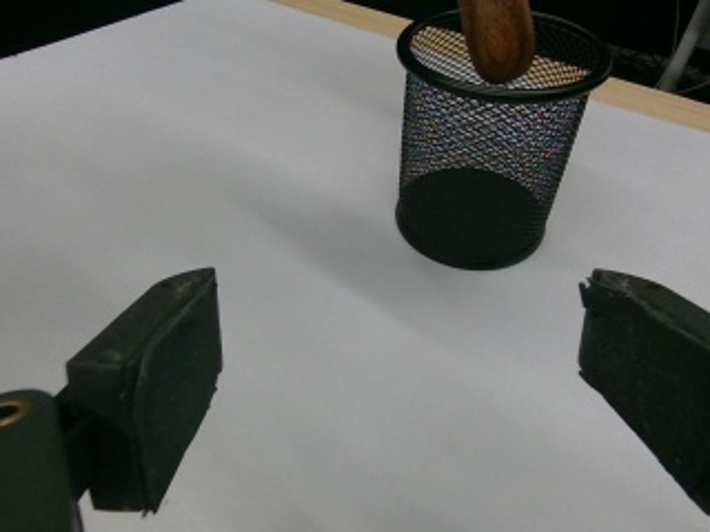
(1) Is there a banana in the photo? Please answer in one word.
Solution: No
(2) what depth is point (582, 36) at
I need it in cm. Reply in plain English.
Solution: In this image, the depth of point (582, 36) is roughly 21.2 centimetres.
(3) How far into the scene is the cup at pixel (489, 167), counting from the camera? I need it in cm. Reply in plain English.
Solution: From the viewpoint of this photo, the cup at pixel (489, 167) is 20.4 centimetres away.
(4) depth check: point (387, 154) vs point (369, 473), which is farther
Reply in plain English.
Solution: Of point (387, 154) and point (369, 473), the one farther from the camera is point (387, 154).
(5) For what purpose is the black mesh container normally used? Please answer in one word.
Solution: Storage
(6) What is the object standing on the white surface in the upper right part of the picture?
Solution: A black mesh pen holder
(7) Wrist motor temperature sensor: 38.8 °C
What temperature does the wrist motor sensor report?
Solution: 38.8 °C
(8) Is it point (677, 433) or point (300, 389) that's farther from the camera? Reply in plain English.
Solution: In this photo, of point (677, 433) and point (300, 389), the more distant one is point (300, 389).
